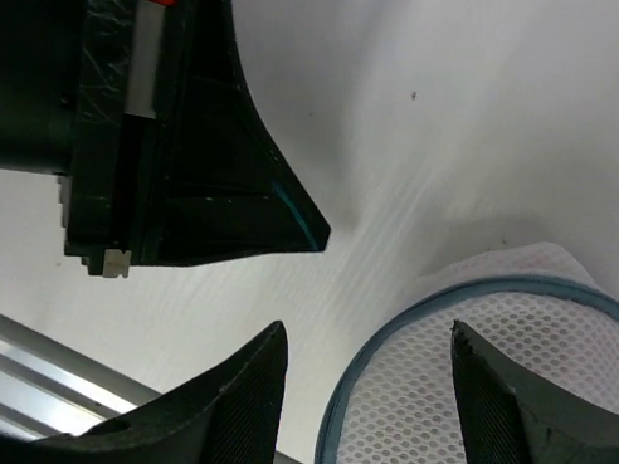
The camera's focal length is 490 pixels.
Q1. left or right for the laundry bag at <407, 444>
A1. Right

